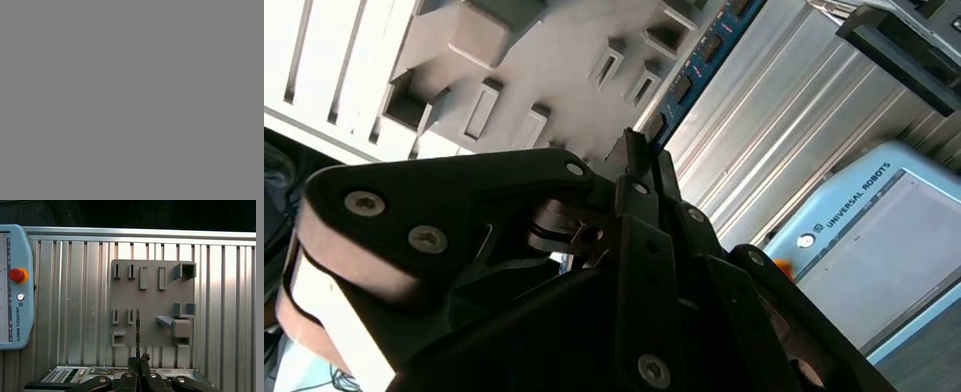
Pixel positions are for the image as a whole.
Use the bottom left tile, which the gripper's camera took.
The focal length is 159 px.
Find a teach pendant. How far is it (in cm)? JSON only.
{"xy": [11, 288], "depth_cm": 36.3}
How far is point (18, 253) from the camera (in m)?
0.365
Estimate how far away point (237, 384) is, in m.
0.401
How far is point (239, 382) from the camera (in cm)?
40.1
